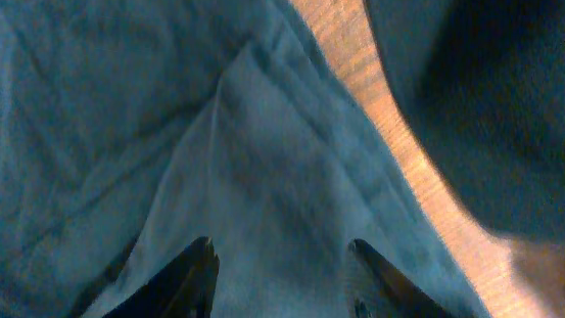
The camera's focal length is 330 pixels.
Operator: Which side would I find the dark fabric at (x=489, y=16) on relative to my fingers, left or right?
Robot: right
Operator: in my own camera frame should I move up or down so I'm pointing straight at the dark fabric at (x=489, y=16)
Robot: up
Operator: How far past the fingertips, in the pointing direction, is the dark fabric at (x=489, y=16) in m? Round it.
Robot: 0.03
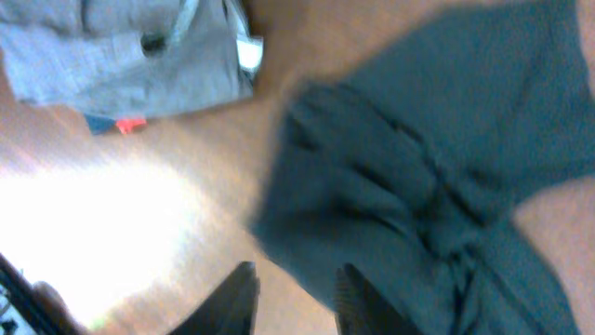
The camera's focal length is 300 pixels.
Operator: Which side would I find the dark fabric at (x=424, y=143) on relative to my fingers, left or right?
Robot: right
Operator: How far past the fingertips, in the pointing direction, is the dark fabric at (x=424, y=143) in m? Round it.
Robot: 0.22
